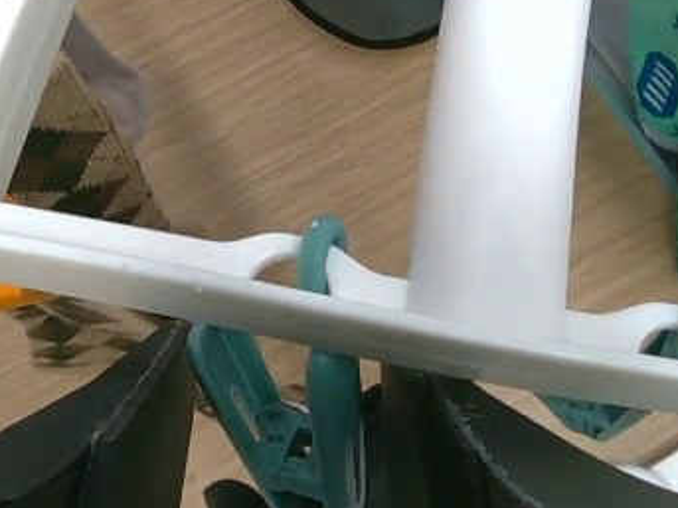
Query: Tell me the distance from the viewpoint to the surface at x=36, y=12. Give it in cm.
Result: Maybe 13.7 cm.
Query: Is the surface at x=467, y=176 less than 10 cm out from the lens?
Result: no
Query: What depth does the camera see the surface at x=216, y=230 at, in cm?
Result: 55.3 cm.
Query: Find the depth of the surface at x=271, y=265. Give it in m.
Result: Its depth is about 0.134 m.
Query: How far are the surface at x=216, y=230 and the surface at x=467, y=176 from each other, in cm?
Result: Looks like 43.6 cm.
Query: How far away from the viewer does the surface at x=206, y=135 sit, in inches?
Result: I'd estimate 22.7 in.
